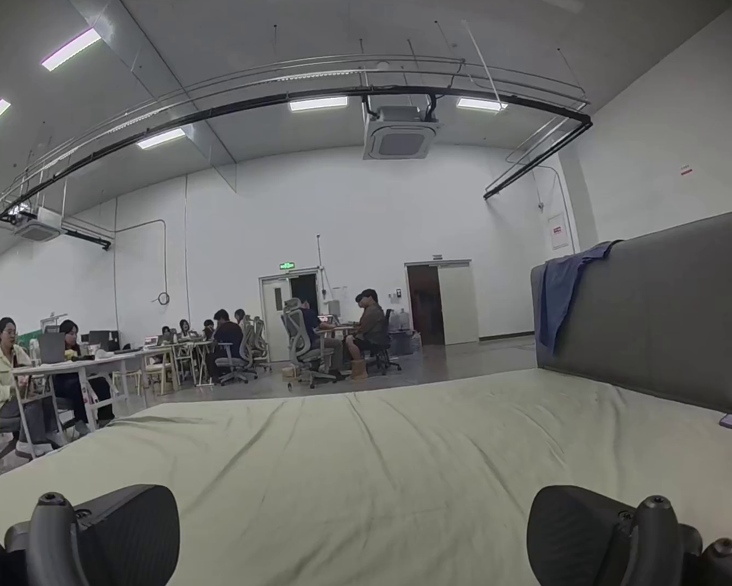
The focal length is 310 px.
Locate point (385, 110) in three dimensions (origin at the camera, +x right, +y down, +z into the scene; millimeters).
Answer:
(279, -2495, 3798)

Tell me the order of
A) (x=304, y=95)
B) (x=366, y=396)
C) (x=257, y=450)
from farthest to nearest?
(x=304, y=95) > (x=366, y=396) > (x=257, y=450)

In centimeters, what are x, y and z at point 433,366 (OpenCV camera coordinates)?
(110.8, 117.2, 487.2)

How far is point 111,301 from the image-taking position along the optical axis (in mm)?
6763

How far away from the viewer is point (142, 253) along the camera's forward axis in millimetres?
6994

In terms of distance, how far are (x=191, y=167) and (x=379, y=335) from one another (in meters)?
6.751

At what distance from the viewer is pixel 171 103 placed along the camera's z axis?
4314 mm

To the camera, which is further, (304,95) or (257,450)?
(304,95)

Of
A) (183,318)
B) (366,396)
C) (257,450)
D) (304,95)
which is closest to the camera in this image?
(257,450)

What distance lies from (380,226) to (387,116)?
3.822 meters

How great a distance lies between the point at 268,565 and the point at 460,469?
1.344ft

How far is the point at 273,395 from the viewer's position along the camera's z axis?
12.039ft

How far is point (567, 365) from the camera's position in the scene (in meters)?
1.139

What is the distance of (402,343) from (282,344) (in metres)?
2.828

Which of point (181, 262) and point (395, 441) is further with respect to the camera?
point (181, 262)

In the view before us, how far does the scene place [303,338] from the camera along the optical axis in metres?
3.930

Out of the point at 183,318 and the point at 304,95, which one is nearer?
the point at 304,95

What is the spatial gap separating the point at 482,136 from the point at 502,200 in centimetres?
181.9

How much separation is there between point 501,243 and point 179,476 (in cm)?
843.2

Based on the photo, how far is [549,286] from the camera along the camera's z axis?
1247 millimetres

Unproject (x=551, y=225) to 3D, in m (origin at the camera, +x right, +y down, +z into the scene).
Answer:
(5.057, -1.973, 7.497)

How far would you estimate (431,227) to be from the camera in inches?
300.36

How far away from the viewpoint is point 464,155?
311.22 inches
